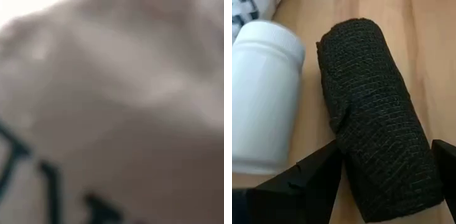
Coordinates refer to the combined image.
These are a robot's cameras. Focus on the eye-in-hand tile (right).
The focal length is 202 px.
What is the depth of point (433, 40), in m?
0.159
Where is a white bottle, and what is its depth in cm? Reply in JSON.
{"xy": [244, 99], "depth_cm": 8.3}
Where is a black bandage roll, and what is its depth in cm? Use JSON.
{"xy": [375, 118], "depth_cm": 8.5}
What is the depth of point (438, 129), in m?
0.130
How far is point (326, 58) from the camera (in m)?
0.099
